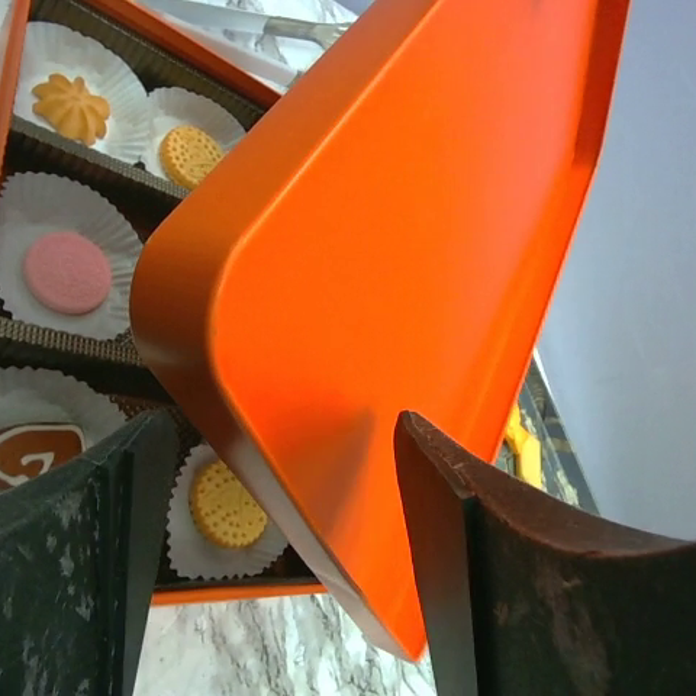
Passing an item from the spot of the orange lid located at column 354, row 274 to the spot of the pink round located at column 68, row 271, which image direction does it move: left or right?
left
If the camera had to dodge the white paper cup located at column 55, row 50, which way should it dodge, left or right?
right
If this photo were converted to a disparity image with closer points shown lighter, which would be darker, the white paper cup located at column 55, row 50 or the orange lid located at column 354, row 274?
the white paper cup
Should I tell a person facing the camera to turn to their left from the pink round located at column 68, row 271 to find the orange lid located at column 354, row 274?
yes
If only the left half of the picture were kept, would the white paper cup located at column 55, row 50 be cropped out?
no
When painting this scene from back to front, would the white paper cup located at column 55, row 50 be painted after the orange lid located at column 354, row 274?
no
